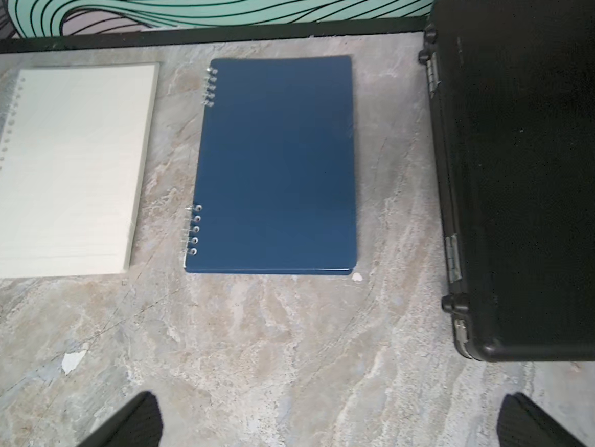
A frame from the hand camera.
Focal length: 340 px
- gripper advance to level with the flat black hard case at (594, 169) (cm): 18.8
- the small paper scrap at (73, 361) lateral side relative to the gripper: left
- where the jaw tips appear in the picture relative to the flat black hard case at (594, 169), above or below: below
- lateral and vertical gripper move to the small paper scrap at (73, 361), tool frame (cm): 21.0 left and 14.1 down
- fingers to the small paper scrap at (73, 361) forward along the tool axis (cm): 14.3
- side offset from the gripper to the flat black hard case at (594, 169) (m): 0.204 right
